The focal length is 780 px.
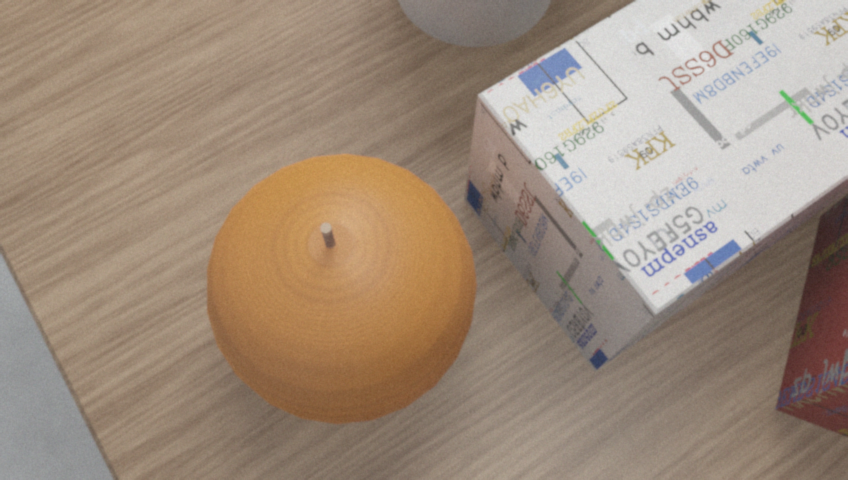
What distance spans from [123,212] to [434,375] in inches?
5.04

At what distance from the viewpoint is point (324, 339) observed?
0.598ft

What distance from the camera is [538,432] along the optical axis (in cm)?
23.6

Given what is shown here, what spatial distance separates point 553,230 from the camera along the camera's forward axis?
0.679 ft

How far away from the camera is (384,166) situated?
205 mm

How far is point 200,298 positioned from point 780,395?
0.184m

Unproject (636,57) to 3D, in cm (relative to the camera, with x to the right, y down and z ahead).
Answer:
(5.6, -4.8, 20.4)

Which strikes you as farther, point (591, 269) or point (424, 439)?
point (424, 439)

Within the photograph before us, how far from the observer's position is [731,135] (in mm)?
196

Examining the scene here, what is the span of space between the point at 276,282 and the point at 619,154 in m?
0.090

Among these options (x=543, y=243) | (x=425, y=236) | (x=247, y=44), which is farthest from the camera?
(x=247, y=44)

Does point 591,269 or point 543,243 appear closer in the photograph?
point 591,269

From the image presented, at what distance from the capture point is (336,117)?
0.275 m

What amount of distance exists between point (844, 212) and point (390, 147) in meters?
0.147

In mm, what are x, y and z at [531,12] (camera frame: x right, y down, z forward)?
(38, -80, 274)

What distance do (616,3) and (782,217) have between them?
0.135 meters

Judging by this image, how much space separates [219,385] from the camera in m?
0.241

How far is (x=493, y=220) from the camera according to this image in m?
0.247

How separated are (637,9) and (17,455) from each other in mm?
919

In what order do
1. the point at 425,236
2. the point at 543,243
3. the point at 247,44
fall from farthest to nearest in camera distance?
the point at 247,44 > the point at 543,243 > the point at 425,236

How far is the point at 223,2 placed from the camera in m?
0.292

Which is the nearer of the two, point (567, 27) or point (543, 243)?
point (543, 243)

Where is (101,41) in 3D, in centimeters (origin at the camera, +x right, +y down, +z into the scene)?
(-11.8, -7.3, 28.6)
